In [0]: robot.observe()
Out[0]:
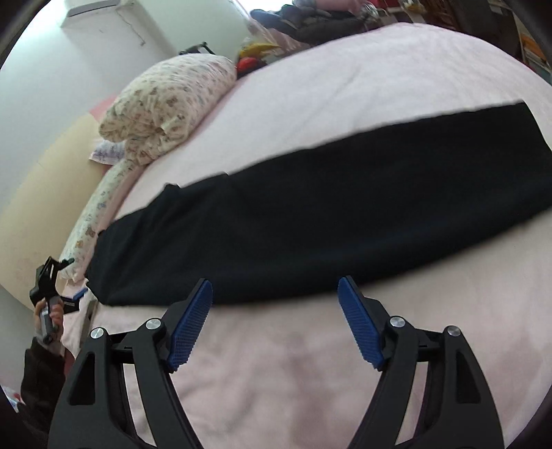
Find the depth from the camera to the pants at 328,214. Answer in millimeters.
190 mm
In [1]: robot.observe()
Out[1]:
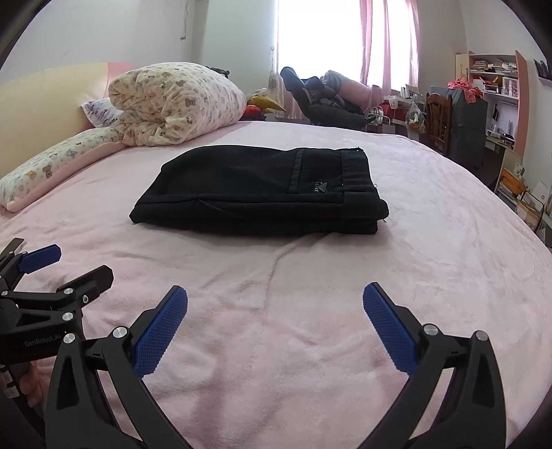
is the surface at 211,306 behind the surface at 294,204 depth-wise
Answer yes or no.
no
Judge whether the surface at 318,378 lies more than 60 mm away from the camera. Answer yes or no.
yes
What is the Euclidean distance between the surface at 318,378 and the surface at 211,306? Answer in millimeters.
98 mm
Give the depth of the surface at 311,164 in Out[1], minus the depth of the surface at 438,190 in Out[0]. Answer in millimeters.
167 mm
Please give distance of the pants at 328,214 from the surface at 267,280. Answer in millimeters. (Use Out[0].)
80 mm
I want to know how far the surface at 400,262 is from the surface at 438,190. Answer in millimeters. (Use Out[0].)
76 mm
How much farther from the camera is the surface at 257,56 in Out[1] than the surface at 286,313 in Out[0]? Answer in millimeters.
1716 mm
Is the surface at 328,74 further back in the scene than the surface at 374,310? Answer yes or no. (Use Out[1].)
yes
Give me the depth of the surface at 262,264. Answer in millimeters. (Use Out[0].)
193 mm
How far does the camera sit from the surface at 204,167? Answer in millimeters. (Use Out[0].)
436 mm
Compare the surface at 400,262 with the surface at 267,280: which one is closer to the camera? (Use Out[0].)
the surface at 400,262
